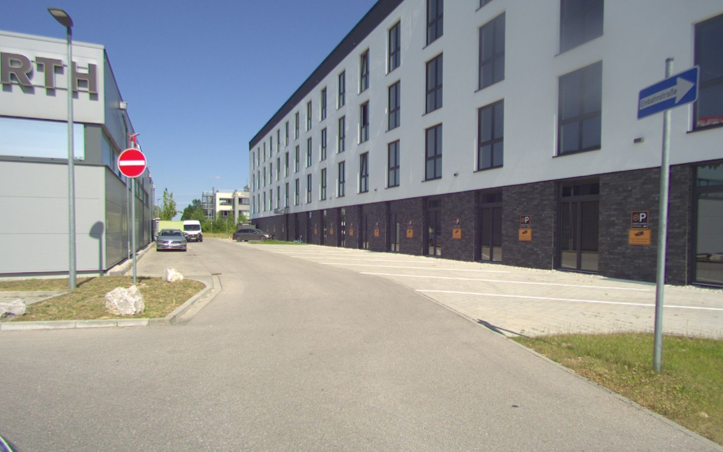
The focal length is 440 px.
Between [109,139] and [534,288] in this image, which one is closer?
[534,288]

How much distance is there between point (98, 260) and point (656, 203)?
51.0ft

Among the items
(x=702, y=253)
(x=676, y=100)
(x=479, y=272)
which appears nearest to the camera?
(x=676, y=100)

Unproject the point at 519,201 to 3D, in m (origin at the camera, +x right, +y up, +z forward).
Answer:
(5.59, 0.83, 15.62)

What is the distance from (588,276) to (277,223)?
41.6 m

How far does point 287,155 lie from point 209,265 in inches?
1161

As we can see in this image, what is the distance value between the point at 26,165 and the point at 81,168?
1.28 meters

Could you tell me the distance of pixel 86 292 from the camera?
9077mm

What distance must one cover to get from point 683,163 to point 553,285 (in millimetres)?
4314

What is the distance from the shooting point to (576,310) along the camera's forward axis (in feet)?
23.5

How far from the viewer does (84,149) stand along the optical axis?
13.2 metres

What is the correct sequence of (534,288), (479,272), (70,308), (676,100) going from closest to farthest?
(676,100) → (70,308) → (534,288) → (479,272)

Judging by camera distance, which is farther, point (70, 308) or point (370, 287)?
point (370, 287)

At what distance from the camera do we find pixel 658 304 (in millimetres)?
7571

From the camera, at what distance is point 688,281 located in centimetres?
1052

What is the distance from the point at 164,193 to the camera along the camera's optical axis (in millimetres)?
56331

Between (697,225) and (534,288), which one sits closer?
(534,288)

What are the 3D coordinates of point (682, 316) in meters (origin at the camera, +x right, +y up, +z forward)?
(4.79, -1.31, 6.52)

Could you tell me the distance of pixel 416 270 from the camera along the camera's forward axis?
14619mm

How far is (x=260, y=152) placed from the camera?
59.8 meters

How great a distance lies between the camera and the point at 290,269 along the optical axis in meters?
15.6

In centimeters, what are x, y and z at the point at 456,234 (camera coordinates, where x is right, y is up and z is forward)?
(410, -35, 1907)

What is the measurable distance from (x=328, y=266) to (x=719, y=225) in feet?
37.8
